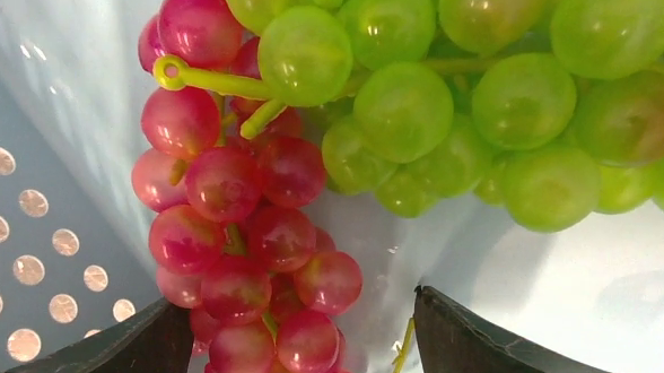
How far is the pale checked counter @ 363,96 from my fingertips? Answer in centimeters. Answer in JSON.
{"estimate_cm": null}
